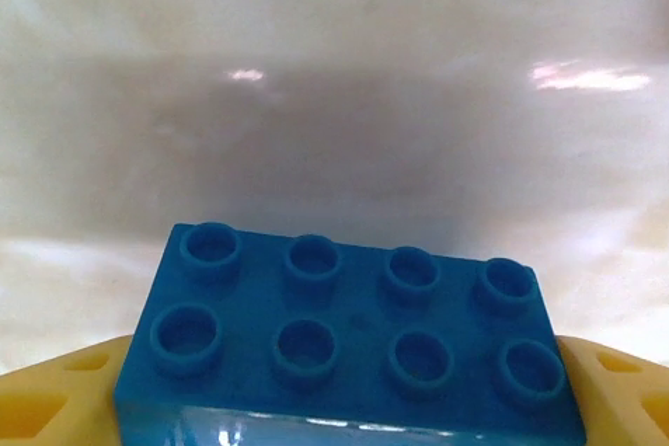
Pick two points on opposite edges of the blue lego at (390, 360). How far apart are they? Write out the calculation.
Actual size ≈ 6.1 cm
Opposite edges: (133, 339), (565, 375)
Size in pixels = √((565 − 133)² + (375 − 339)²) = 433 px
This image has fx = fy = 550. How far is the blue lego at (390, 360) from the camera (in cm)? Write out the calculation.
Distance from the camera = focal length × actual size ÷ size in pixels = 550 × 6.1 ÷ 433 = 7.7 cm
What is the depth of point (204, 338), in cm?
7.8
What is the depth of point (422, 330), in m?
0.078
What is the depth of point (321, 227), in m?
0.110
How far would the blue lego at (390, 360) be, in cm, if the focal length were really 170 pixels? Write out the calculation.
Distance from the camera = focal length × actual size ÷ size in pixels = 170 × 6.1 ÷ 433 = 2.4 cm
